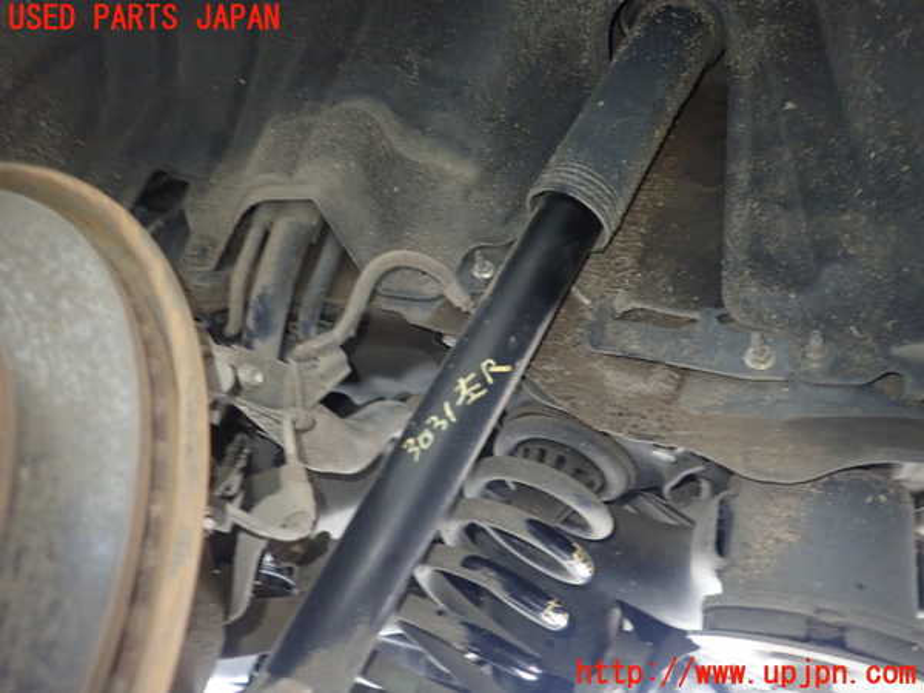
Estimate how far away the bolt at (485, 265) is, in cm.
53.0
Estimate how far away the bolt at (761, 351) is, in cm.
45.0
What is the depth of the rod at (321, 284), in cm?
58.0
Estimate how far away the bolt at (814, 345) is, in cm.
44.0
